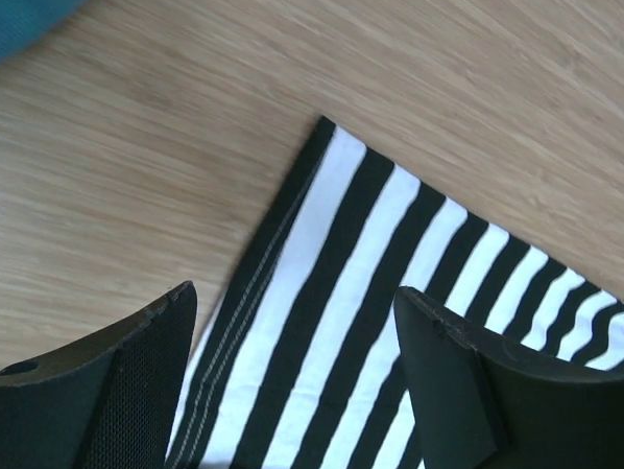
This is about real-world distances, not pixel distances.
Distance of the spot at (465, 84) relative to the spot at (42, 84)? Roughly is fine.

Close to 8 in.

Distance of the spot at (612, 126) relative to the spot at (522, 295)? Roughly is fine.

Close to 5 in.

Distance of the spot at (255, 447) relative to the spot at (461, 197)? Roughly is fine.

Close to 7 in.

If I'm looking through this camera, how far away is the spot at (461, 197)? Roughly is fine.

It's about 9 in away.

